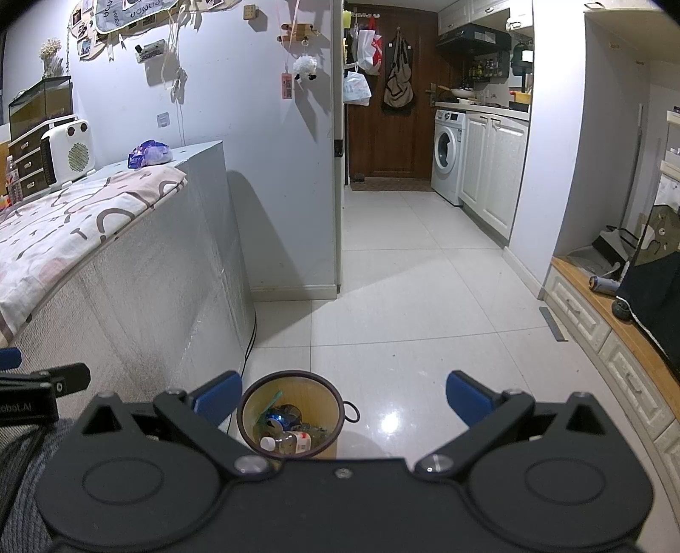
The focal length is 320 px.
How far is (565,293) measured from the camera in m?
1.24

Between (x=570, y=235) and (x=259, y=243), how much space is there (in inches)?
57.74

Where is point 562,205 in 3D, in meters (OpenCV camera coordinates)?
(1.015, -0.422, 1.196)

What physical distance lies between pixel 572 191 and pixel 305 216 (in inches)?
47.87

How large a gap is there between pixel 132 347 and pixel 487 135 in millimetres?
2260

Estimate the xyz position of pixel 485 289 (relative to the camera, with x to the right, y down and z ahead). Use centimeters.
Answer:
(71.8, -2.5, 152.8)

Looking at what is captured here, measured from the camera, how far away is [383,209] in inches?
97.67

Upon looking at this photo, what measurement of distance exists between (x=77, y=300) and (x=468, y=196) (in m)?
2.51

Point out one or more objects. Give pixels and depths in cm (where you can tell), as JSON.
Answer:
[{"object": "can", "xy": [602, 283], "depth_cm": 102.2}, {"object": "bottle", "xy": [289, 443], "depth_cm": 66.9}, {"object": "cable", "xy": [251, 341]}]

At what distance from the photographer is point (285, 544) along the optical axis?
1.43 inches

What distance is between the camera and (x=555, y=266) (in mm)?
1297

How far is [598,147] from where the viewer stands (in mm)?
986

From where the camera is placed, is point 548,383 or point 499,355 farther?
point 499,355

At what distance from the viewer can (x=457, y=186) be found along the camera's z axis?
244.5 centimetres

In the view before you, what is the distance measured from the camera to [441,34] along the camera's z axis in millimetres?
2248

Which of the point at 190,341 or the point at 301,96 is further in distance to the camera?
the point at 301,96

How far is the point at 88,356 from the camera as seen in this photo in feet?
1.04

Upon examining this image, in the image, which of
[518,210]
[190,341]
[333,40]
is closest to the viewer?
[190,341]
